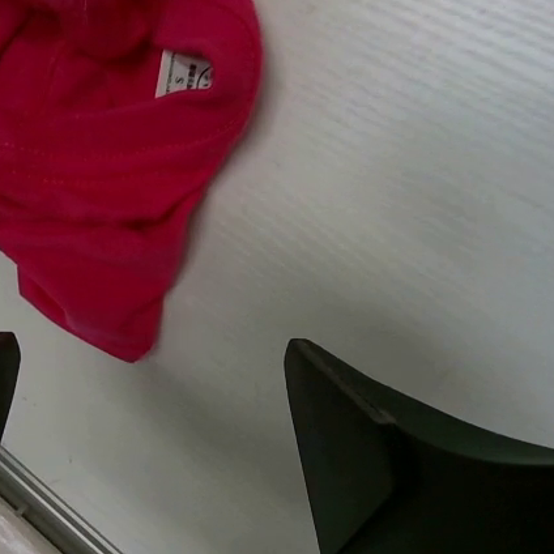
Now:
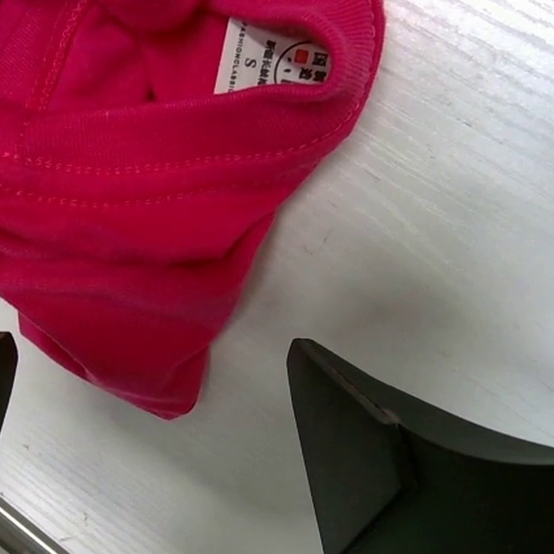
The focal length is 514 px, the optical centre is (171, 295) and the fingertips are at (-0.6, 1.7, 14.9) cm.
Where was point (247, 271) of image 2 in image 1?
[183, 233]
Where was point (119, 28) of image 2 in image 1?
[90, 59]
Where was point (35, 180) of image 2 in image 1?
[26, 163]
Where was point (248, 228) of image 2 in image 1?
[180, 198]
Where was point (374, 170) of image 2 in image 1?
[274, 159]
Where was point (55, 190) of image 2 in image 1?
[40, 170]
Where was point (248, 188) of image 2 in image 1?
[179, 170]
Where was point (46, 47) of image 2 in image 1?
[39, 74]
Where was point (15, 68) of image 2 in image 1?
[18, 89]
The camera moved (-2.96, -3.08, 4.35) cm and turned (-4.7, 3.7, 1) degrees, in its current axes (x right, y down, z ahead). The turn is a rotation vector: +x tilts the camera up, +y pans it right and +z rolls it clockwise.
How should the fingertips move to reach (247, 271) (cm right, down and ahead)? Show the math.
Match in image 1: (183, 233)
Lens distortion: small
Without the rotation = (183, 233) rotated by (4.7, -3.7, -1) degrees = (148, 190)
Disparity in x = 148 − 247 = -99 px
Pixels from centre = 148 − 171 = -23 px
Depth = (focal length × move right − pixels from centre × move ahead) / disparity = (514 × (-2.96) − (-23) × 4.35) / (-99) = (-1521.44 − (-100.05)) / (-99) = -1421.39 / (-99) = 14.4 cm
Right of the camera = (x − centre x) × depth / focal length = (247 − 171) × 14.4 / 514 = 2.1 cm
Down from the camera = (y − centre y) × depth / focal length = (271 − 295) × 14.4 / 514 = -0.7 cm
From the fingertips = (right, down, depth) − fingertips = (2.1, -0.7, 14.4) − (-0.6, 1.7, 14.9) = (2.7, -2.4, -0.5) cm
Is that point where the fingertips would close? no
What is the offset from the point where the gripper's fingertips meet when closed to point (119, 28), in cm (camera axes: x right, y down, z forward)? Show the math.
Match in image 1: (90, 59)
Lens distortion: small
Without the rotation = (90, 59) rotated by (4.7, -3.7, -1) degrees = (47, 4)
Disparity in x = 47 − 119 = -72 px
Pixels from centre = 47 − 171 = -124 px
Depth = (focal length × move right − pixels from centre × move ahead) / disparity = (514 × (-2.96) − (-124) × 4.35) / (-72) = (-1521.44 − (-539.4)) / (-72) = -982.04 / (-72) = 13.6 cm
Right of the camera = (x − centre x) × depth / focal length = (119 − 171) × 13.6 / 514 = -1.4 cm
Down from the camera = (y − centre y) × depth / focal length = (28 − 295) × 13.6 / 514 = -7.1 cm
From the fingertips = (right, down, depth) − fingertips = (-1.4, -7.1, 13.6) − (-0.6, 1.7, 14.9) = (-0.8, -8.8, -1.3) cm
Is that point where the fingertips would close? no
